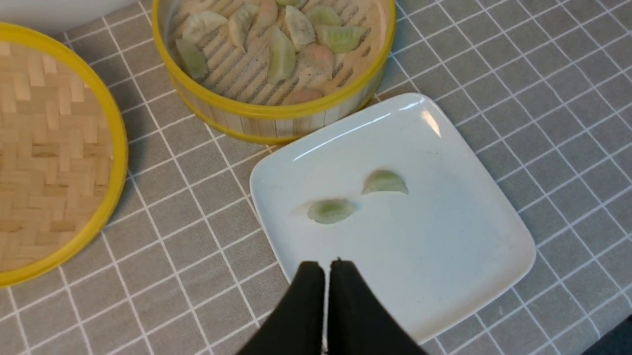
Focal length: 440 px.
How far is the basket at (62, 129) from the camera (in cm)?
43.8
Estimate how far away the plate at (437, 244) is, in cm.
44.4
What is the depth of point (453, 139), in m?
0.490
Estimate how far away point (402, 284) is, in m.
0.442
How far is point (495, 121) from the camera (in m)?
0.521
